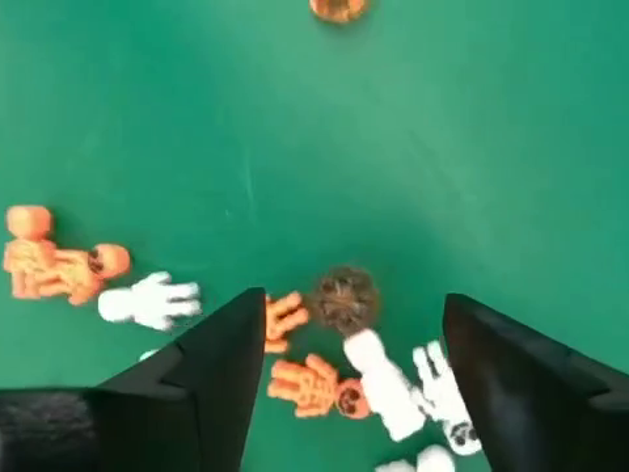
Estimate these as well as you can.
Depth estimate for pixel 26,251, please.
17.1 cm
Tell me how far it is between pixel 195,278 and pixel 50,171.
8.0 cm
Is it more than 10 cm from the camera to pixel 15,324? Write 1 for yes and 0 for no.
1
